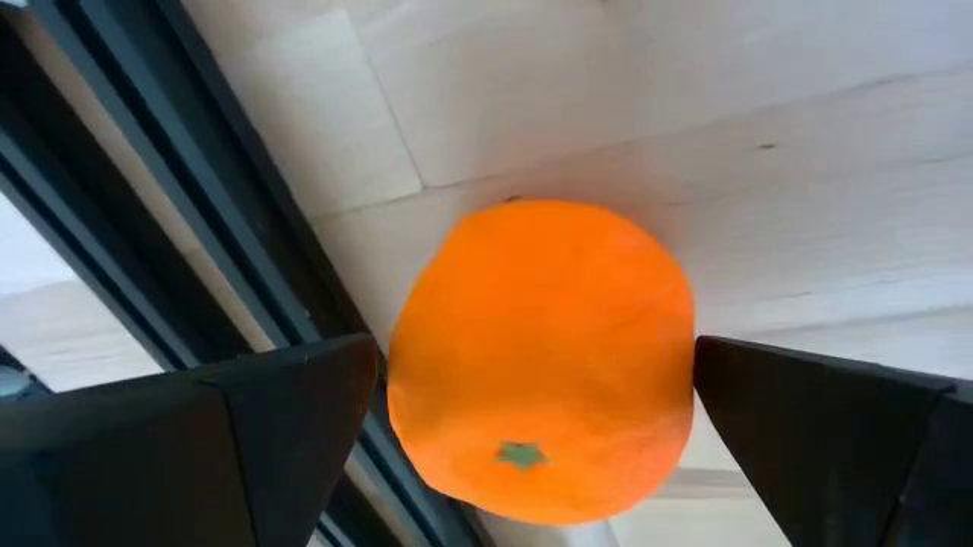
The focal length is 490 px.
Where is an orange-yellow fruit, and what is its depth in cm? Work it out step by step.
Position in the image: (541, 351)
Edges: (390, 358), (691, 365)
Size in the image = √((691 - 390)² + (365 - 358)²) = 301 px
Physical size ≈ 6.6 cm
Distance from the camera = focal length × physical size / size in the image = 490 × 6.6 / 301 = 10.7 cm
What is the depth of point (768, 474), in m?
0.085
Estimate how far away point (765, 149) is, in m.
0.108
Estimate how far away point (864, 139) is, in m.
0.102
